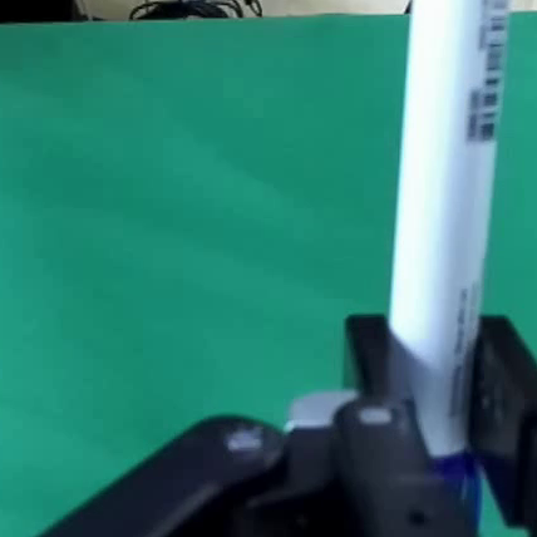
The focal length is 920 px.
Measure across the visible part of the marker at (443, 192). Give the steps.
Real size ≈ 1.5 cm
Opposite edges: (398, 190), (489, 196)
Size in the image = √((489 - 398)² + (196 - 190)²) = 91 px
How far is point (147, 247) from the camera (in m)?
0.41
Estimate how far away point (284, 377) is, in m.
0.39
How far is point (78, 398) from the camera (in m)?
0.36
